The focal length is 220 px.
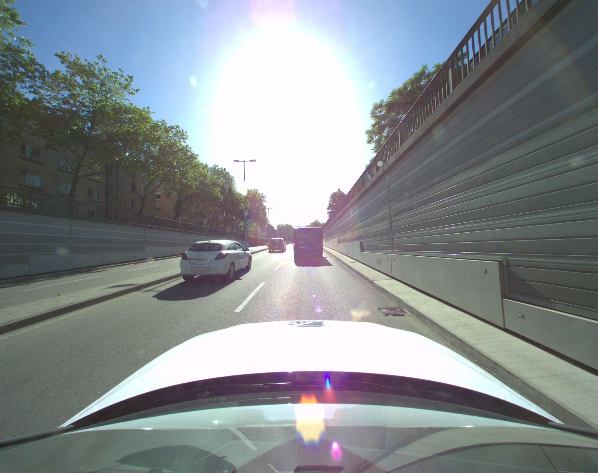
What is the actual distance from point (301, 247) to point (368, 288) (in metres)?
8.42

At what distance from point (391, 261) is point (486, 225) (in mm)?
3825

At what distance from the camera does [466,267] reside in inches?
149

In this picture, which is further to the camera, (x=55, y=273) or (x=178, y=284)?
(x=55, y=273)

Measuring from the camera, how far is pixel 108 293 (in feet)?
18.8

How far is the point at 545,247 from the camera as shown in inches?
100.0

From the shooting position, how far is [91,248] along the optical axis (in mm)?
14715

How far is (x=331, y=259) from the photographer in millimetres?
14645

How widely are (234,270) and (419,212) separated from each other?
6.31 meters

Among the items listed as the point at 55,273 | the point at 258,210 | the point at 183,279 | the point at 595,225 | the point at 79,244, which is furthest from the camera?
the point at 258,210

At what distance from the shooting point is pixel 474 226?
3.63 meters

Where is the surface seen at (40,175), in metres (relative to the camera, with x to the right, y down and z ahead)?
(-27.94, -6.24, 23.77)

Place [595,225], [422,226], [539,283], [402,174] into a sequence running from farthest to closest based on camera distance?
[402,174]
[422,226]
[539,283]
[595,225]

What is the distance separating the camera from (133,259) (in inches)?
715

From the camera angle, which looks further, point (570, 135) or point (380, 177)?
point (380, 177)

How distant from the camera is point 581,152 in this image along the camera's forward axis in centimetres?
219

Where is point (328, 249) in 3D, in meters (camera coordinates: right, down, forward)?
(2.79, 1.51, 24.39)

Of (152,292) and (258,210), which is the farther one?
(258,210)

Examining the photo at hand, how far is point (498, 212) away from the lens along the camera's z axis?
10.3 feet

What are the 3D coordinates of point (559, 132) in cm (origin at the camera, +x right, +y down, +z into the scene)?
(270, -106, 236)

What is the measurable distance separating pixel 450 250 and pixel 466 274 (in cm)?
59

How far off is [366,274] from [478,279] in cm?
462

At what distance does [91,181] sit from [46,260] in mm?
23831
